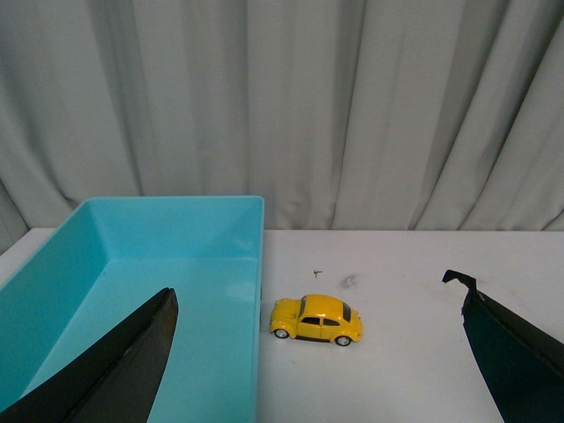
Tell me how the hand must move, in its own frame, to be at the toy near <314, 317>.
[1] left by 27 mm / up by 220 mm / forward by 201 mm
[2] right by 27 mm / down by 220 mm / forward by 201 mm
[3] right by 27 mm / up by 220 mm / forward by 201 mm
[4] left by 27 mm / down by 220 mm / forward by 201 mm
2
